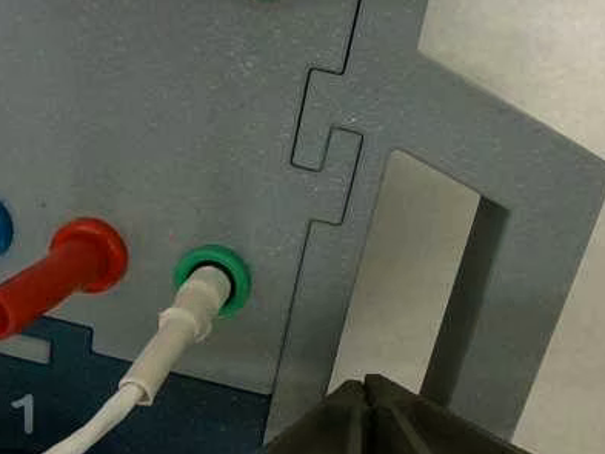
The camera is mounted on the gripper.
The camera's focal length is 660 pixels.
Which is the more faraway one, the surface at (513, 50) or the surface at (456, 122)?
(a) the surface at (513, 50) (b) the surface at (456, 122)
(a)
The surface at (456, 122) and the surface at (77, 270): distance?
(a) 3.5 cm (b) 6.9 cm (c) 0.9 cm (d) 1.8 cm
(b)
Say how far the surface at (257, 10) is from the surface at (324, 114).
(a) 2.0 cm (b) 0.9 cm (c) 4.2 cm (d) 0.4 cm
(a)
what is distance of the surface at (257, 10) to the camera
(a) 5.1 cm (b) 10.9 cm
(b)
is the camera less than 20 cm away from the surface at (77, 270)
(a) Yes (b) No
(a)
Kindly provide the distance between the surface at (194, 296) and the surface at (513, 50).
(a) 3.1 cm (b) 12.6 cm (c) 6.2 cm (d) 25.5 cm
(b)
Are the camera and the surface at (324, 114) separated by more than 5.2 cm?
(a) Yes (b) No
(a)
